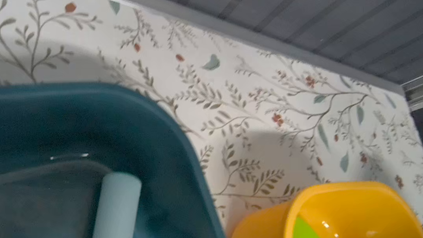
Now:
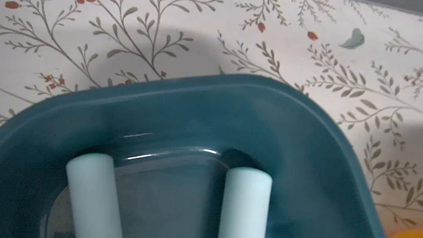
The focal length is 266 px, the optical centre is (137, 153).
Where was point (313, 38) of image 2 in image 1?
[180, 59]
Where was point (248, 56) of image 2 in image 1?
[126, 71]
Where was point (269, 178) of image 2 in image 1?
[138, 179]
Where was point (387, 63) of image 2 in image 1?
[236, 82]
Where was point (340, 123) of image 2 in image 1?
[201, 129]
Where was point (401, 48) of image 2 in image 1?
[246, 72]
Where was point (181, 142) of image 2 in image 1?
[58, 149]
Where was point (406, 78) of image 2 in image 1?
[250, 94]
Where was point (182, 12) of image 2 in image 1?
[63, 28]
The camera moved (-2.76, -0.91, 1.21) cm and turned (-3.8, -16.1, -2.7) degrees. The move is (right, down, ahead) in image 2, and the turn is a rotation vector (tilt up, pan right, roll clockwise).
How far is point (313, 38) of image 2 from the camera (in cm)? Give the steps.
Match in image 1: (180, 59)
Lens distortion: small, but non-square pixels can throw off triangulation
Depth by eye ≈ 20.9 cm
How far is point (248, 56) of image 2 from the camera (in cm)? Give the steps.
Match in image 1: (126, 71)
Lens distortion: small, but non-square pixels can throw off triangulation
Depth by eye ≈ 19.6 cm
